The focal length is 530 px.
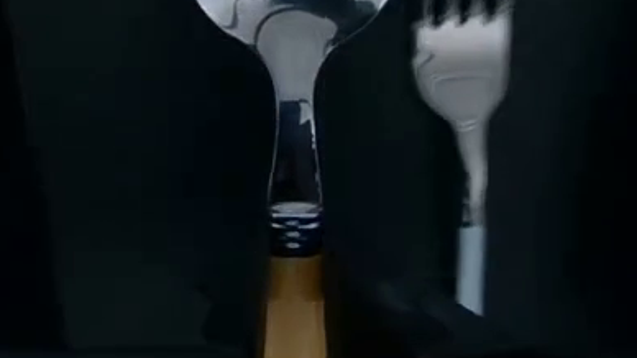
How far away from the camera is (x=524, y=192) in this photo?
0.137 metres

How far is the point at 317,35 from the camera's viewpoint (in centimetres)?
10.2

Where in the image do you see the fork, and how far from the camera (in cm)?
[468,53], 12.2 cm

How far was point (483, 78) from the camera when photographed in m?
0.125

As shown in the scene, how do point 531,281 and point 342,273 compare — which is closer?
point 342,273

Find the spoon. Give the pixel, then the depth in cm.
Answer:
(284, 5), 10.0 cm

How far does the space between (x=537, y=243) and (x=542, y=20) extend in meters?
0.055

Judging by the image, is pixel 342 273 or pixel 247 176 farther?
pixel 247 176

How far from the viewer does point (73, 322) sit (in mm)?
119

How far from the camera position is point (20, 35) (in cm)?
10.0

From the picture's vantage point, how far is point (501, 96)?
12.8 centimetres

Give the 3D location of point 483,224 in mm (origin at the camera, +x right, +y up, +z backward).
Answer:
(40, -11, -137)

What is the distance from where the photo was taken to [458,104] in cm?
12.6

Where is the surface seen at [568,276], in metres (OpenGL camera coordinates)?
(0.064, -0.025, -0.148)

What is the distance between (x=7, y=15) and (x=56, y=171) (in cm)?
3.4

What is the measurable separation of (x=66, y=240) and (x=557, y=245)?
12.1 centimetres

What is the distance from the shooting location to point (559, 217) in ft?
0.465

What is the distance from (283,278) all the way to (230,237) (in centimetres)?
2.6
